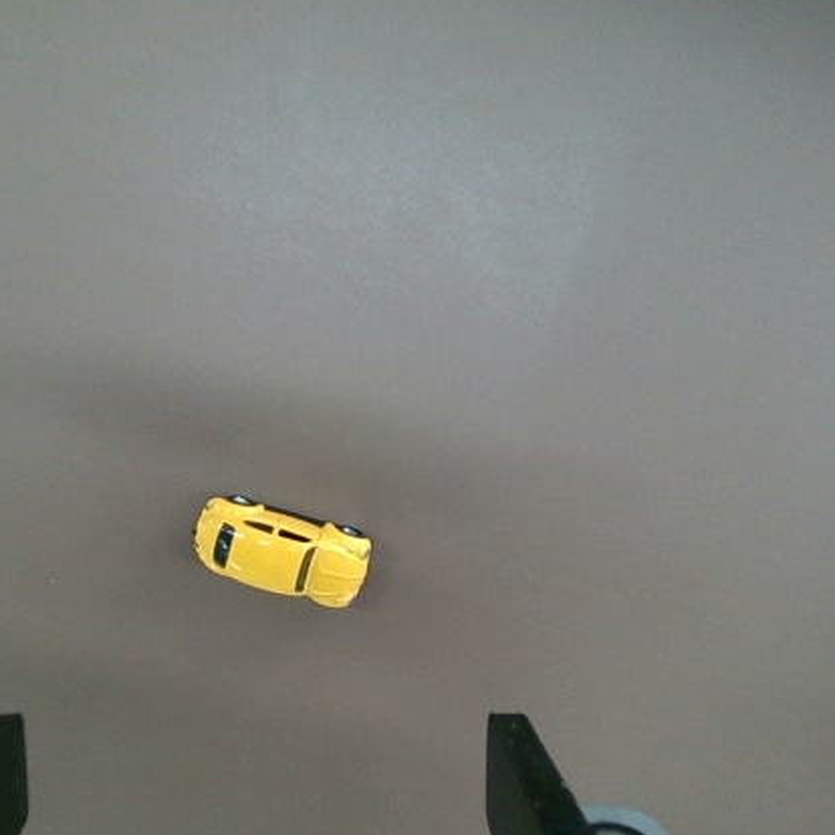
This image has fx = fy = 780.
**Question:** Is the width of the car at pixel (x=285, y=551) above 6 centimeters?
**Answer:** Nope

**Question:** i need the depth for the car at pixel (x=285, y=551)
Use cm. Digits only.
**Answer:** 45.2

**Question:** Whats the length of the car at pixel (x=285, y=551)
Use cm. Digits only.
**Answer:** 10.5

